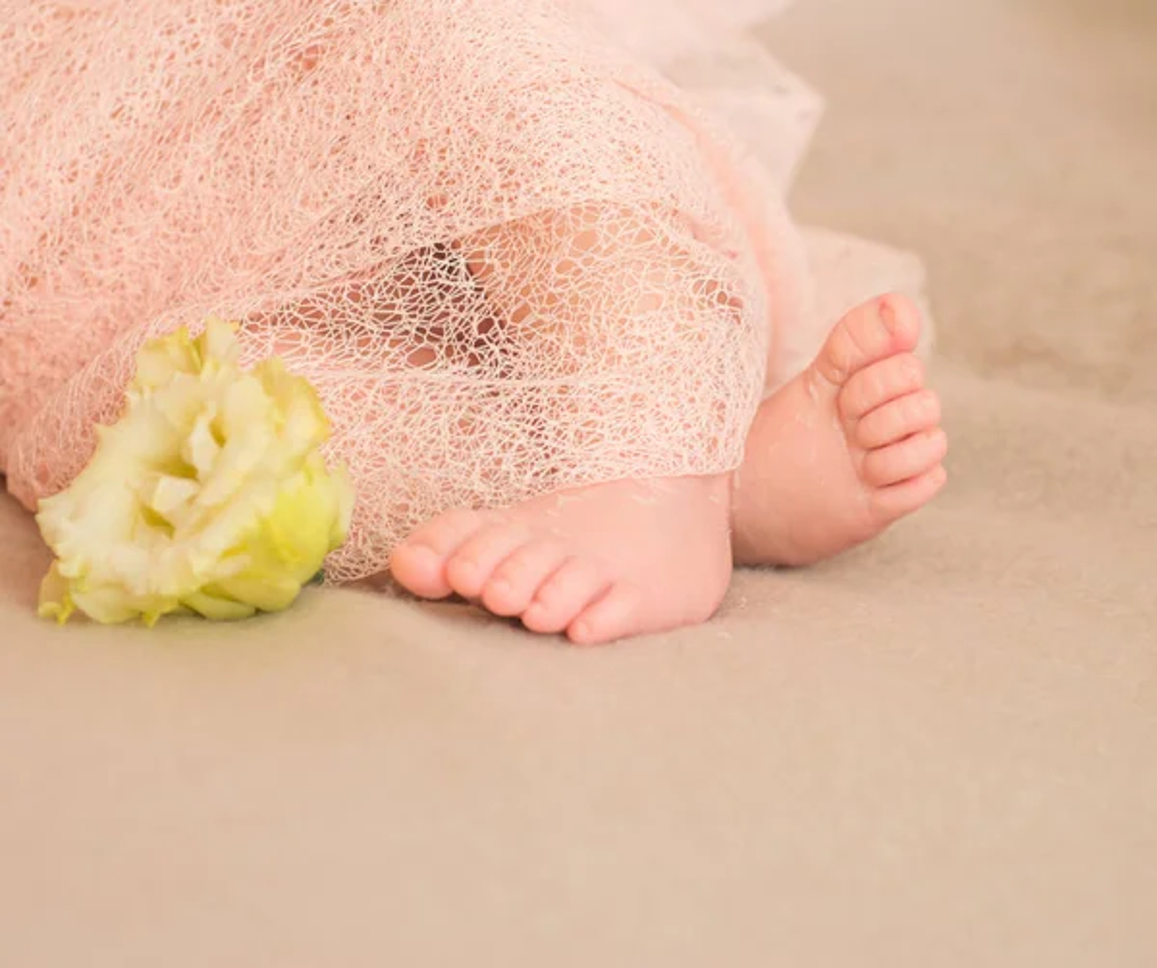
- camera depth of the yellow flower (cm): 32.2
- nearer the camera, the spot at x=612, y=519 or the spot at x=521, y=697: spot at x=521, y=697
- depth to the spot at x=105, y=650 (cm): 32.9
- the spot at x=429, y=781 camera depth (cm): 29.9
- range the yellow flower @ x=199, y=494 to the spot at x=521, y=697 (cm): 5.7
